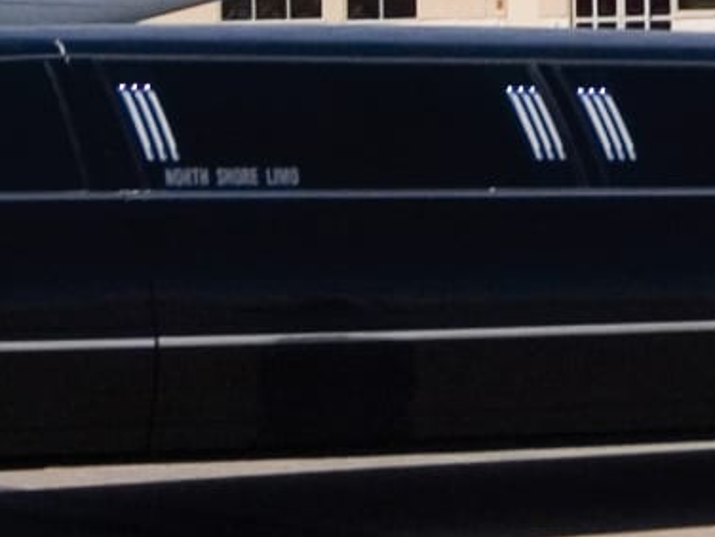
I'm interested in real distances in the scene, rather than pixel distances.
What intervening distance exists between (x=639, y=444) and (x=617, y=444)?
332 mm

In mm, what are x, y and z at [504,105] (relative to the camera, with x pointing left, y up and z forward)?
(-373, 412, 10187)

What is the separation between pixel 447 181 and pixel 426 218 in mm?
127

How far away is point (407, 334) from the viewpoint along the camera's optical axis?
9849 millimetres

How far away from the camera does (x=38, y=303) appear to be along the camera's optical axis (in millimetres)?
9487

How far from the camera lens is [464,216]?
9.96 meters

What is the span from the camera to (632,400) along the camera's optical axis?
1010cm

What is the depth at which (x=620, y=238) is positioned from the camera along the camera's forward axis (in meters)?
10.1

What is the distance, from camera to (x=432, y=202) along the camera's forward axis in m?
9.95

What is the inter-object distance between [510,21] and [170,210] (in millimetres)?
56809

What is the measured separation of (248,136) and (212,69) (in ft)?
0.64

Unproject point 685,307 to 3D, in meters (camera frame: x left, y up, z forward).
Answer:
(-0.83, -0.10, 10.11)

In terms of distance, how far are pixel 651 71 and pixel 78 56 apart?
154 cm

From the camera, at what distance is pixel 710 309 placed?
399 inches

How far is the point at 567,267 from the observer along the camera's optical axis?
10.0 metres

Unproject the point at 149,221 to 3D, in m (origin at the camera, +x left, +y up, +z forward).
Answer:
(0.49, 0.11, 9.63)

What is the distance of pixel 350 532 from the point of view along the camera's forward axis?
10.3 meters

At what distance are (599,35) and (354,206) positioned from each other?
1.07 metres
